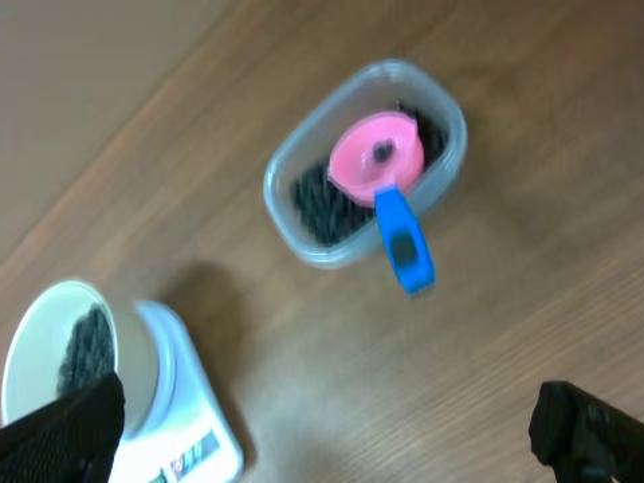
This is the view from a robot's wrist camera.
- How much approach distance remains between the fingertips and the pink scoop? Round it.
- 29 centimeters.
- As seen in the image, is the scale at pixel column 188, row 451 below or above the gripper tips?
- Below.
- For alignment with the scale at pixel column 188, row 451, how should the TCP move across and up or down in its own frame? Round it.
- Left: 14 centimeters / down: 28 centimeters.
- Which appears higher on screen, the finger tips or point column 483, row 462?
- The finger tips.
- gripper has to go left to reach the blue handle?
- No.
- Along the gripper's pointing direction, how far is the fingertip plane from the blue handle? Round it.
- 18 centimeters.
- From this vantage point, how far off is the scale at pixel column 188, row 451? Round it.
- 41 centimeters.
